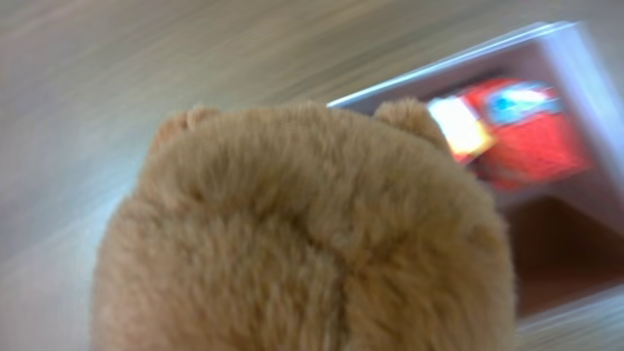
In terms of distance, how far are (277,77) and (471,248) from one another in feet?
0.949

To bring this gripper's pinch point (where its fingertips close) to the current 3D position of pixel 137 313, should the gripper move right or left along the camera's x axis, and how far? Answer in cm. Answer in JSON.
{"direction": "left", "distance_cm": 3.3}

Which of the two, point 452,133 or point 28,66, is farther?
point 28,66

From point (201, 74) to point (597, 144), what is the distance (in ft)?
1.289

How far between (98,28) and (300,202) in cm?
39.4

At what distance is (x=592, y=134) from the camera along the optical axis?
0.296 metres

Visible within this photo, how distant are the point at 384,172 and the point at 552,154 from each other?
244 millimetres

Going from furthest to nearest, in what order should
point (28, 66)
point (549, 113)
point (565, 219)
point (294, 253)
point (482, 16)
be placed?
point (28, 66) > point (482, 16) > point (565, 219) > point (549, 113) > point (294, 253)

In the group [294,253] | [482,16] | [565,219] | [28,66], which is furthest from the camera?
[28,66]

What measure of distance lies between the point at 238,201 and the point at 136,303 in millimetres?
28

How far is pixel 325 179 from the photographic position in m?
0.071

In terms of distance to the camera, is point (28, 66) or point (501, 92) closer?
point (501, 92)

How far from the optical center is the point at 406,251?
0.212 feet

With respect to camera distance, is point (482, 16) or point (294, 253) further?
point (482, 16)

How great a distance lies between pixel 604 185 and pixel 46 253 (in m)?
0.553

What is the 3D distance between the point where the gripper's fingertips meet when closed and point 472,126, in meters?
0.219

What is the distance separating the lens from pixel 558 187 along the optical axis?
295mm

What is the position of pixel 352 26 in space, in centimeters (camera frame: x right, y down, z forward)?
(4.0, -15.3, 32.1)

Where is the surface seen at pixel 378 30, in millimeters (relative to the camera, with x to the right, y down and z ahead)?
(66, -148, 319)

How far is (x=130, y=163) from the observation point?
1.069 feet

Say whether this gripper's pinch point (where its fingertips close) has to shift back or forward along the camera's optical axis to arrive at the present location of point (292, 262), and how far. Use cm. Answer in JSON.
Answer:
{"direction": "back", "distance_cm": 3.2}

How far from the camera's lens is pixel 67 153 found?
0.332 metres

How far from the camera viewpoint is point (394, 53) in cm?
31.6

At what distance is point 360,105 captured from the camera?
1.023ft

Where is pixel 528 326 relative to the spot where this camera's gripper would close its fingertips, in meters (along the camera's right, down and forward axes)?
(0.199, 0.104, 0.192)

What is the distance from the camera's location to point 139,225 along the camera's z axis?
2.69 inches

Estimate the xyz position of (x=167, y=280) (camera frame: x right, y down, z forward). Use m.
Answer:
(-0.028, 0.020, 0.061)
